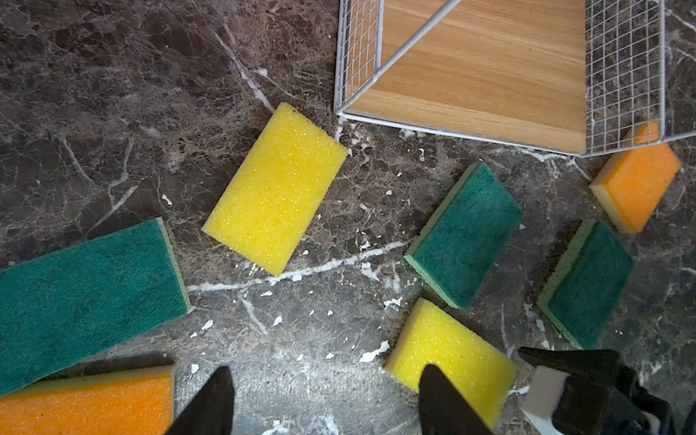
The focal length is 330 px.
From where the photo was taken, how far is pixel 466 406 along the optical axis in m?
0.080

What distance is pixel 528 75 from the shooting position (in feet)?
1.183

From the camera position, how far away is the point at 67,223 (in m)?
0.221

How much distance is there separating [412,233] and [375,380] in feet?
0.425

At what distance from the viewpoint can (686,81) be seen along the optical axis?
1.582 ft

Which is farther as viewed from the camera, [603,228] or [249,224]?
[603,228]

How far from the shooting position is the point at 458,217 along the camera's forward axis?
318 mm

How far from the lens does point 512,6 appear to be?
1.167 ft

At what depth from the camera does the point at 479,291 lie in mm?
351

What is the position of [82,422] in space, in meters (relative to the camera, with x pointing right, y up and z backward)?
(-0.173, -0.124, -0.209)

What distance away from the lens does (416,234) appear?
1.066 ft

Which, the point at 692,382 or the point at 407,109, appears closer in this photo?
the point at 407,109

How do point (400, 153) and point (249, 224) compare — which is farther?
point (400, 153)

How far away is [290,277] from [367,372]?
108 millimetres

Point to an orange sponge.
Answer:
(68, 430)

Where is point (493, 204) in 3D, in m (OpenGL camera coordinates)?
(0.141, 0.013, -0.333)

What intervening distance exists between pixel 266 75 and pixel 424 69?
15.0 centimetres

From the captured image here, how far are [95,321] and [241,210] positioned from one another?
117mm
